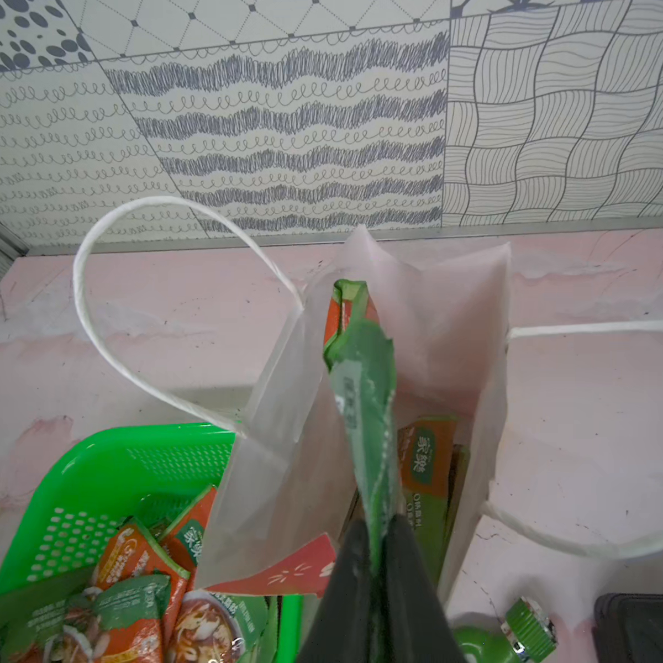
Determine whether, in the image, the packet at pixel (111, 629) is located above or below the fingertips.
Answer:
Below.
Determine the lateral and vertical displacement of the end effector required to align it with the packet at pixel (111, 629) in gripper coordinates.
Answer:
0.218 m to the left / 0.259 m down.
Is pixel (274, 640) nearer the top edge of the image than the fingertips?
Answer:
No.
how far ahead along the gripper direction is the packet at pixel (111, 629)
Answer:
0.104 m.
